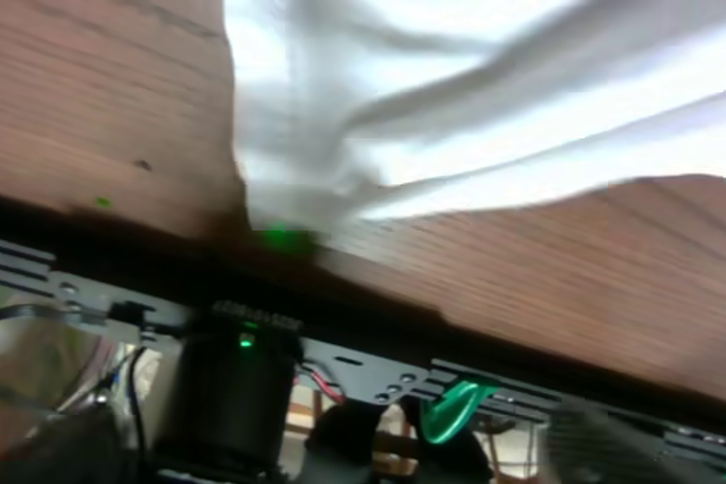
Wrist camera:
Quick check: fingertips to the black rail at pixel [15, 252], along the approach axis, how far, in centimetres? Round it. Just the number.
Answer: 14
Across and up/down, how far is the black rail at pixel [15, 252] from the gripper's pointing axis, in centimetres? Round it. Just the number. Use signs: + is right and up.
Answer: [-16, -3]
